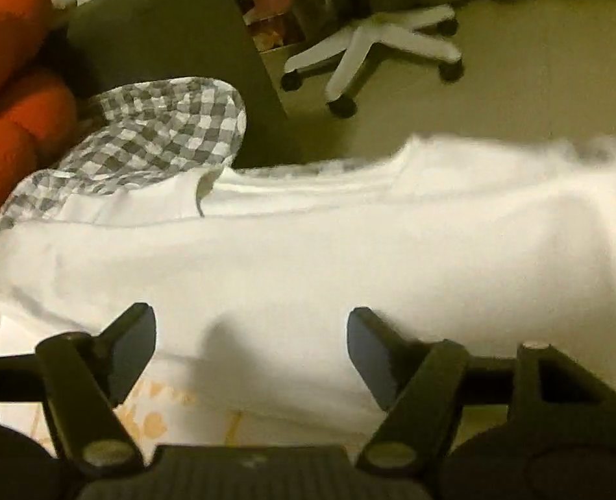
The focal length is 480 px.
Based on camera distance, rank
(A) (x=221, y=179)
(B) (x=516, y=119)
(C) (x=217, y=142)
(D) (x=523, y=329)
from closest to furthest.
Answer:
(D) (x=523, y=329) → (A) (x=221, y=179) → (C) (x=217, y=142) → (B) (x=516, y=119)

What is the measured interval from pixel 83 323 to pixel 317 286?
0.382 feet

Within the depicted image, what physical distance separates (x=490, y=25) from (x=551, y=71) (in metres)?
0.36

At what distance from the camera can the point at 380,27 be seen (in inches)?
45.48

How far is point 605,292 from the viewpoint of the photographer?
0.468ft

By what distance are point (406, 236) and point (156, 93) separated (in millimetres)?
416

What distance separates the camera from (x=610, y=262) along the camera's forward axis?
0.15 m

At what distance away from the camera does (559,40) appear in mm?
1053

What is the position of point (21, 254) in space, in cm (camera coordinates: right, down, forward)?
(-17.8, 0.6, 26.4)

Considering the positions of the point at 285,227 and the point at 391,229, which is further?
the point at 285,227

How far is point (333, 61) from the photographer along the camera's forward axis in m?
1.34

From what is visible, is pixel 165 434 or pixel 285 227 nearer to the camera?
pixel 165 434

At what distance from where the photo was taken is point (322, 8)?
1528 mm

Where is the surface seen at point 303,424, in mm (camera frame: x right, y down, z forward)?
(0, 60, 157)

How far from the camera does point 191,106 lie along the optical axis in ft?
1.63

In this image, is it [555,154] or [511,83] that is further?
[511,83]

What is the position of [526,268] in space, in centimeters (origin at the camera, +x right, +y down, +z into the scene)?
(7.6, 0.8, 15.5)

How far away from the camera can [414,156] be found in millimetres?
226

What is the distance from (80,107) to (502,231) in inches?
21.67

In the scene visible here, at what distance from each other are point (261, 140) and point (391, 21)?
77.2cm

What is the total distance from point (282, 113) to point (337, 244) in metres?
0.52

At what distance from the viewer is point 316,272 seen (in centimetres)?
18.9

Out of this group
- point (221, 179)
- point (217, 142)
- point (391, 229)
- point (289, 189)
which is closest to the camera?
point (391, 229)
